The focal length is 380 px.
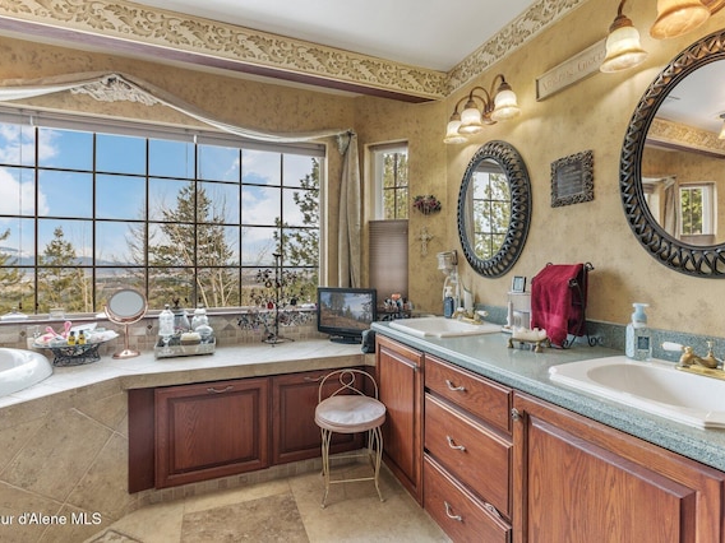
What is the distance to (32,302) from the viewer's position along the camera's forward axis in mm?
2642

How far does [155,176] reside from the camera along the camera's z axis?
2.88 meters

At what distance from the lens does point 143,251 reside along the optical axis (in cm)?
286

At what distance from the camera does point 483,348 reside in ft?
5.73

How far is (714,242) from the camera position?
4.26ft

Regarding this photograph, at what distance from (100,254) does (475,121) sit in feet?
8.77

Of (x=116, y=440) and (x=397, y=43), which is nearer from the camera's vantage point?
(x=116, y=440)

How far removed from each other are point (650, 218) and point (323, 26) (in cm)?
208

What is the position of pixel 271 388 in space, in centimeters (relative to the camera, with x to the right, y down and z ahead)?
(-56, 72, 240)

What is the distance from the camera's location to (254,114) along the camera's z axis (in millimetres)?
3003

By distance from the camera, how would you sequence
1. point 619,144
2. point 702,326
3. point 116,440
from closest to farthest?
point 702,326 < point 619,144 < point 116,440

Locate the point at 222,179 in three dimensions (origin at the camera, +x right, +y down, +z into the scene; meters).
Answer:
(-1.08, -0.72, 3.05)

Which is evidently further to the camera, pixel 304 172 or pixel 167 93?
pixel 304 172

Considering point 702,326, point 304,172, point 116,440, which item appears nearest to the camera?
point 702,326

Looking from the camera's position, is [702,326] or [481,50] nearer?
[702,326]

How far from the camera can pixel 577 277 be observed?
68.7 inches

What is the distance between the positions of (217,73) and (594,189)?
2.65 m

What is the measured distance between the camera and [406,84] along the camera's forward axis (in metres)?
2.79

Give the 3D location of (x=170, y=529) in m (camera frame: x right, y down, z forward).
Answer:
(-0.97, 1.31, 2.00)

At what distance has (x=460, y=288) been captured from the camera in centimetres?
268

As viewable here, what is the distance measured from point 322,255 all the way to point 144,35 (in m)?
1.82

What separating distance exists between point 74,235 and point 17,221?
1.02 ft

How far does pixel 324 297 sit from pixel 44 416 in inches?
67.2
